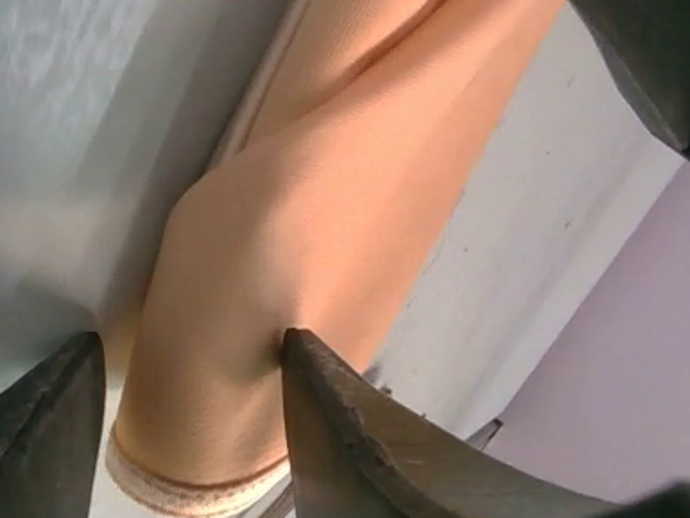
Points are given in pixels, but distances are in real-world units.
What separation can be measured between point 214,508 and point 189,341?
0.136 feet

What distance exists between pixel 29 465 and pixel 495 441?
92.0cm

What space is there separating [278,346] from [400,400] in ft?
0.949

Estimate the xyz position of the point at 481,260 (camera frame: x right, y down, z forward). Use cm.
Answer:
(6.0, 0.1, 37.5)

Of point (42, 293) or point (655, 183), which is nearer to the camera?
point (42, 293)

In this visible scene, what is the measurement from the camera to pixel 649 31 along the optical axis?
208mm

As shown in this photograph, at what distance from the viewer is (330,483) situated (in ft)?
0.309

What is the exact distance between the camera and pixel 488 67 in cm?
14.6

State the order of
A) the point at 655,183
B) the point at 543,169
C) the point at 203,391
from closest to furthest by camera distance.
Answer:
the point at 203,391, the point at 543,169, the point at 655,183

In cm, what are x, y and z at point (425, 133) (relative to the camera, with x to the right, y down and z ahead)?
(1.4, -2.2, 14.2)

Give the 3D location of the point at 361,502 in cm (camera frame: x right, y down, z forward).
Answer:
(0.1, 2.4, 7.9)

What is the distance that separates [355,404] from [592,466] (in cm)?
88.2

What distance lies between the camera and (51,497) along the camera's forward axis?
0.338ft

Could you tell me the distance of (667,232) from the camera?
86.7cm

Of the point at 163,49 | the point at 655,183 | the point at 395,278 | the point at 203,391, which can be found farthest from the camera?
the point at 655,183

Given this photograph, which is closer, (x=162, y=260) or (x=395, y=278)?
(x=162, y=260)

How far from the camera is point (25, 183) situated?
10.5cm

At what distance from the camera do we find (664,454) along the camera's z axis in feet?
2.909

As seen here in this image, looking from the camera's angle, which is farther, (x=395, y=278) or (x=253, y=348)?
(x=395, y=278)

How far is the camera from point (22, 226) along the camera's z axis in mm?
110

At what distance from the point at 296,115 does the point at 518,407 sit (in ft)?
2.862

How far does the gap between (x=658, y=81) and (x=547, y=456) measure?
0.781m

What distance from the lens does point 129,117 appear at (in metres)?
0.116
